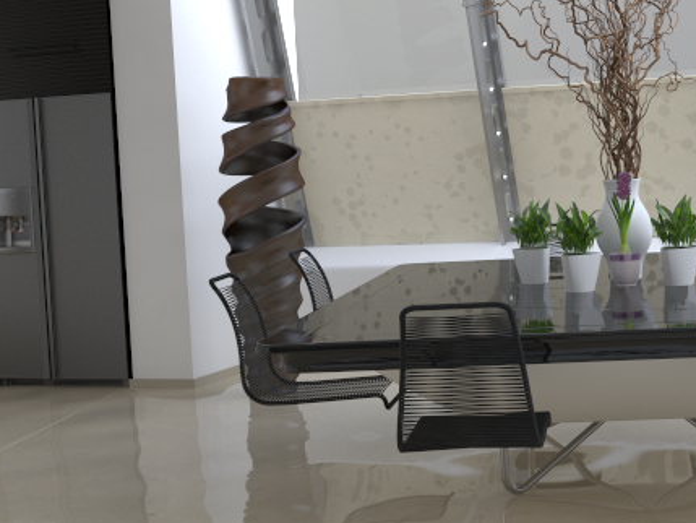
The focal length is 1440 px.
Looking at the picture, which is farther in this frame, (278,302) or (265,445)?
(278,302)

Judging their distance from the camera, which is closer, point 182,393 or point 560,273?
point 560,273

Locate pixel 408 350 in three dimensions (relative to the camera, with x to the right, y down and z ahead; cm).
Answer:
(18, 26, 433)

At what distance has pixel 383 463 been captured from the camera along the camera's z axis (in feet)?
21.0

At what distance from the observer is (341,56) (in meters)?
9.54

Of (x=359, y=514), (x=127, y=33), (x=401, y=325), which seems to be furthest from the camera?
(x=127, y=33)

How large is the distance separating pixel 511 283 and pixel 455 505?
1149 mm

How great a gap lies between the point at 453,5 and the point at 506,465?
427 centimetres

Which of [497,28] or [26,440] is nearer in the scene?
[26,440]

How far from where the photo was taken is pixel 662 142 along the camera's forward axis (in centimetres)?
879

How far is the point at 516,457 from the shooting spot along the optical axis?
20.7 feet

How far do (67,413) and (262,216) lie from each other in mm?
1549

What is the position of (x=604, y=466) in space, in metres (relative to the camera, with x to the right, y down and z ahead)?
(1.07, 0.86, 5.99)

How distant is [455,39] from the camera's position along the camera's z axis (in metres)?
9.17

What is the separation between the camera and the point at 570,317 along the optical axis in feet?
16.2

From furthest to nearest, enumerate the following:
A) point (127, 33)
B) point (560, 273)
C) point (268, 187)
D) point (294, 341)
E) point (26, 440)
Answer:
point (127, 33)
point (268, 187)
point (26, 440)
point (560, 273)
point (294, 341)

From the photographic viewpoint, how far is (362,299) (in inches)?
236

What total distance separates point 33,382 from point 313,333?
489 centimetres

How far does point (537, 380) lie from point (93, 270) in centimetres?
461

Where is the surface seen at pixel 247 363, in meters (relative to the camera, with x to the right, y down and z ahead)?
(-0.38, 0.38, 5.60)

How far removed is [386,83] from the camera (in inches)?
373

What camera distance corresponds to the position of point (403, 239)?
979 cm

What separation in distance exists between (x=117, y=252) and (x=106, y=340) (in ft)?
1.80
